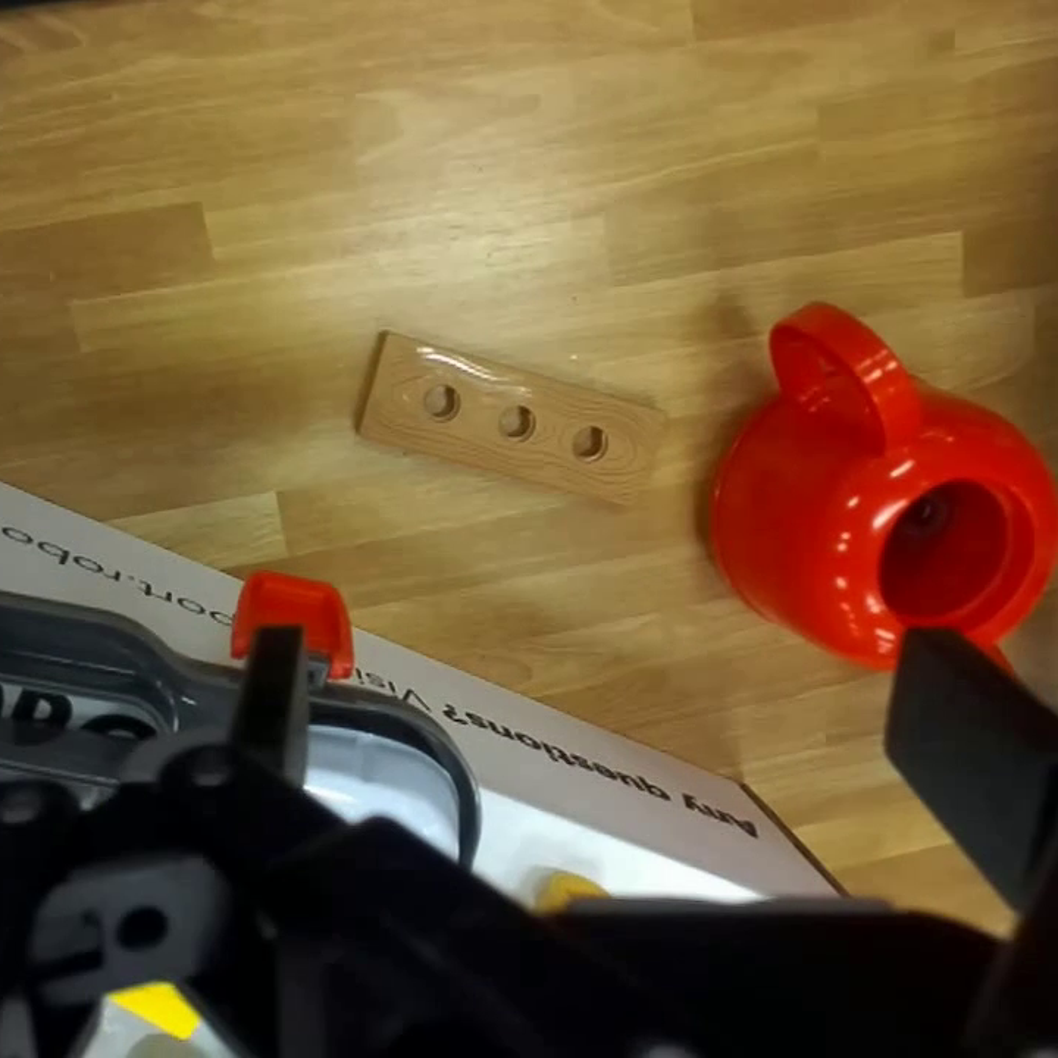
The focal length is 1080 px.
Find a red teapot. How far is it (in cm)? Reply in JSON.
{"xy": [842, 513], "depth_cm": 36.6}
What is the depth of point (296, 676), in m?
0.139
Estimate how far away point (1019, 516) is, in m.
0.370
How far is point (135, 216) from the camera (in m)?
0.373
